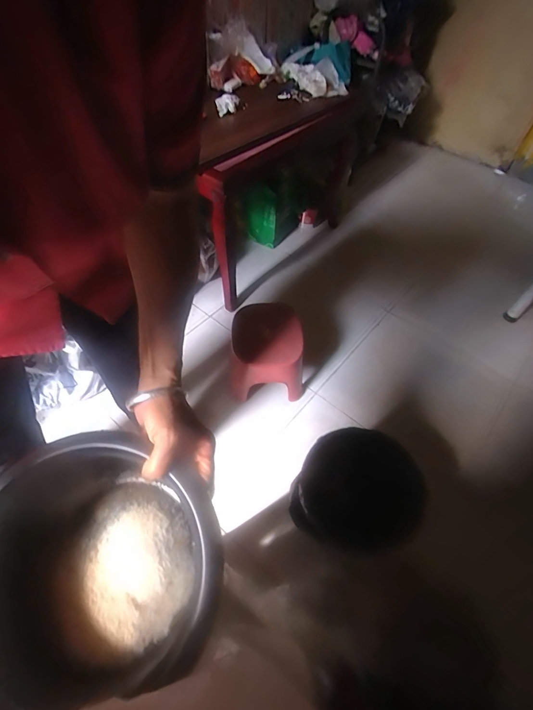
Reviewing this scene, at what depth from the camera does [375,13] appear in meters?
1.29

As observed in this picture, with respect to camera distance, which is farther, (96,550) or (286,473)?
(286,473)

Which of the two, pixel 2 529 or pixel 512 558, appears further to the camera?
pixel 512 558

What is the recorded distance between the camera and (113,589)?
391 mm

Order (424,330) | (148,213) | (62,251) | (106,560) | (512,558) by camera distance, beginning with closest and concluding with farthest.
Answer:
1. (62,251)
2. (148,213)
3. (106,560)
4. (512,558)
5. (424,330)

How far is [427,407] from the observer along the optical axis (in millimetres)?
1306

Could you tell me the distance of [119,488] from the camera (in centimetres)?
44.6

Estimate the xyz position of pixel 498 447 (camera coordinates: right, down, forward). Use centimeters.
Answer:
(77.5, 31.0, 117.2)

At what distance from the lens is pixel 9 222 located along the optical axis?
21.5 centimetres

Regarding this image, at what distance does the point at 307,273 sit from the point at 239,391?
2.242 feet

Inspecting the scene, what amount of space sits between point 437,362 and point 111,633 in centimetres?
126.1

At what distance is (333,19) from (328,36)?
5.3 cm

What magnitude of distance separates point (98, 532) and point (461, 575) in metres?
0.92

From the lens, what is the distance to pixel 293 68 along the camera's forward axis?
3.975 feet

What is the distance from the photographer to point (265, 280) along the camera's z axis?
5.273 ft

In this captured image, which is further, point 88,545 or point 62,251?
point 88,545

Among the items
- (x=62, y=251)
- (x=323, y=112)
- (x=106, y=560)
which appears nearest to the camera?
(x=62, y=251)

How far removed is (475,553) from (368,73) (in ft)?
5.65

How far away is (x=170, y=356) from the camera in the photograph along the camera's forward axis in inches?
14.64

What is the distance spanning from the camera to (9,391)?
0.60 metres

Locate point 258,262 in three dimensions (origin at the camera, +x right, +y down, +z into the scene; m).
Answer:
(-0.039, -0.427, 1.608)

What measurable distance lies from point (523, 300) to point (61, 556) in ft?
5.36

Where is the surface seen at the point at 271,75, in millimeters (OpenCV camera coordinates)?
(15, -935, 1169)
